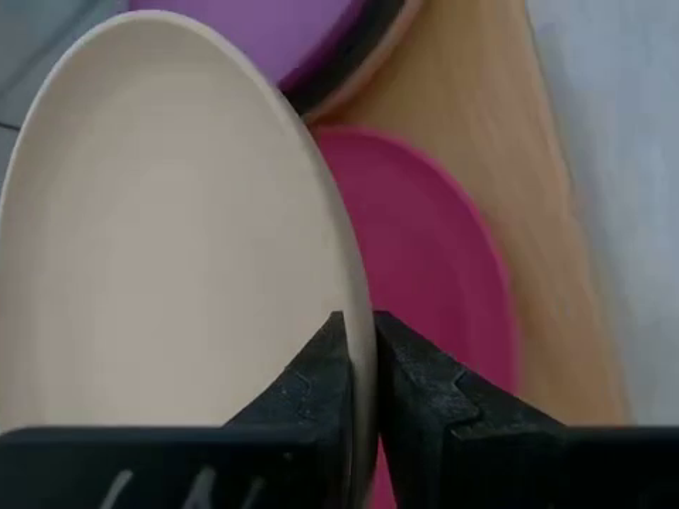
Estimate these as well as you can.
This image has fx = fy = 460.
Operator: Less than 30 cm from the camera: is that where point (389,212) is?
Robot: Yes.
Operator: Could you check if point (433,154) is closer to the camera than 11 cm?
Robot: No.
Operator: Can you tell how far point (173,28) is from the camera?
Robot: Approximately 11.7 cm.
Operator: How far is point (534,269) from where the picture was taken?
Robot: Approximately 16.7 cm.
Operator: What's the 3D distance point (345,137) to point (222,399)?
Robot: Approximately 12.1 cm.
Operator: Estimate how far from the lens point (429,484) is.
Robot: Approximately 6.6 cm.
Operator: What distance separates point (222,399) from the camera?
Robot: Approximately 14.4 cm.
